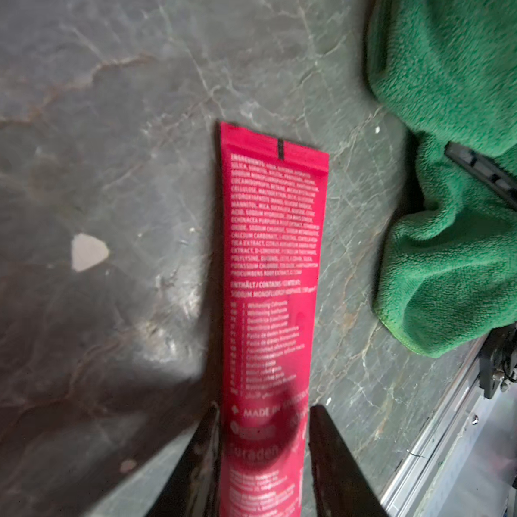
lateral/vertical alignment correction for the pink-red toothpaste tube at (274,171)
Answer in a sentence.
Answer:
Translate 0.002 metres right and 0.069 metres up.
How far do the arm's fingertips sit from the green cloth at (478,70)? Tell me briefly.
Answer:
Estimated at 0.137 metres.
Along the line the hand is pointing, how far ahead of the fingertips does the pink-red toothpaste tube lie? Tell me briefly.
Answer:
Approximately 0.033 metres.
